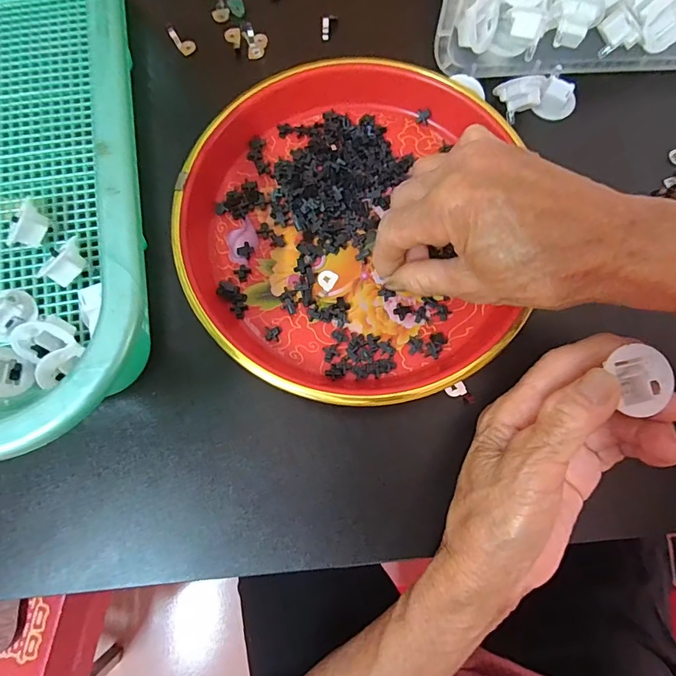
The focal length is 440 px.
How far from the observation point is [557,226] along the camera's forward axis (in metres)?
0.182

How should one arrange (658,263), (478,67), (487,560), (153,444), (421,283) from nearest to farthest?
(658,263)
(487,560)
(421,283)
(153,444)
(478,67)

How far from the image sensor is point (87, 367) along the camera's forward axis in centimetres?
16.5

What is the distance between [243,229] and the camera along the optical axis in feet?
0.927

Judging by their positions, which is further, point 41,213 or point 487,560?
point 41,213

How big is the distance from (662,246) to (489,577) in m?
0.159

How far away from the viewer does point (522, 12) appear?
27.3cm

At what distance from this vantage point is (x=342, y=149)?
288mm

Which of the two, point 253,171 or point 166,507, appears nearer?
point 166,507

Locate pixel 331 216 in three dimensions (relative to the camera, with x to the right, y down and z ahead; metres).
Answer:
(-0.004, -0.078, 0.280)

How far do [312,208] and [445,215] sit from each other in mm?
110

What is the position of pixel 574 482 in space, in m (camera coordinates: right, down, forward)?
(0.123, 0.076, 0.227)

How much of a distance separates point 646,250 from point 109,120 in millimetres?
229

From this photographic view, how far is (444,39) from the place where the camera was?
0.885 feet

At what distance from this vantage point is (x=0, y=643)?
420 mm

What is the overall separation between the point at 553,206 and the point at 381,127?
157mm

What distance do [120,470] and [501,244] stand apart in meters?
0.241

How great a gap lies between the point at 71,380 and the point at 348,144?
0.715ft

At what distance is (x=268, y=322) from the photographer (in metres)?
0.269

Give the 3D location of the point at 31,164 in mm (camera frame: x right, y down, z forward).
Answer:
(-204, -115, 291)

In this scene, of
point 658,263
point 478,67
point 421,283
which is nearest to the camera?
point 658,263

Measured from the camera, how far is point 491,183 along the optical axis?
189 millimetres

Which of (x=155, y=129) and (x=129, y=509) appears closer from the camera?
(x=129, y=509)
